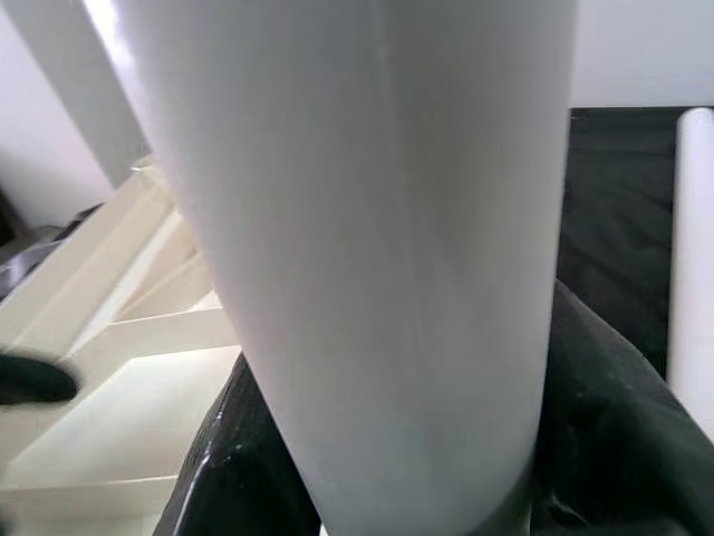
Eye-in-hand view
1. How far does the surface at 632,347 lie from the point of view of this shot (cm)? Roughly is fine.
Roughly 6 cm
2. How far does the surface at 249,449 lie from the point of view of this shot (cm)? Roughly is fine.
Roughly 6 cm
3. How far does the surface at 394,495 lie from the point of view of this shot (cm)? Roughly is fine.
Roughly 6 cm
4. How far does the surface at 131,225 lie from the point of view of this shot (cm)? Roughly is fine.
Roughly 41 cm
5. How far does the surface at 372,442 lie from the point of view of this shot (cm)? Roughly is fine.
Roughly 5 cm
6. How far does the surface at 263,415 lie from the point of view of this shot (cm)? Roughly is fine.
Roughly 6 cm
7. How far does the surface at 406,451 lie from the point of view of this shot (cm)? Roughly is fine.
Roughly 5 cm
